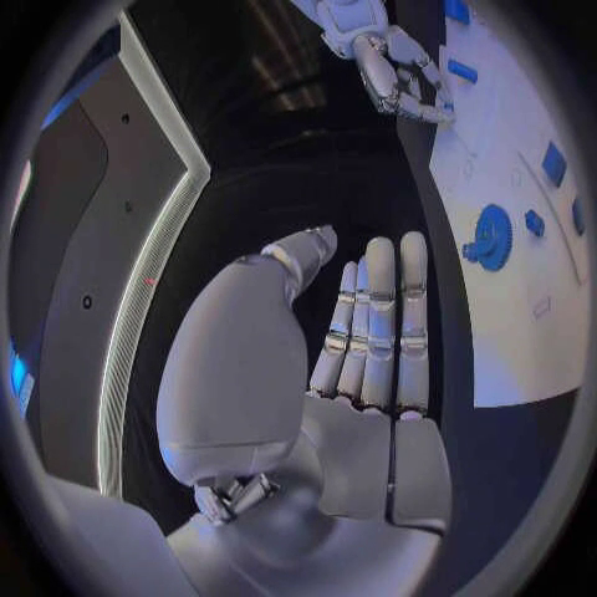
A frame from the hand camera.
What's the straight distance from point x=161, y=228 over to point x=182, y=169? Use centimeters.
46.3 cm
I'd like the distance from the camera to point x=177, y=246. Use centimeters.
101.0 cm
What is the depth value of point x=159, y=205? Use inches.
37.4 in
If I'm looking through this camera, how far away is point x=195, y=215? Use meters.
1.065 m
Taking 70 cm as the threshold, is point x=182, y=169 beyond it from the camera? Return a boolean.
true
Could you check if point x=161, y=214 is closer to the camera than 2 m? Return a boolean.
true
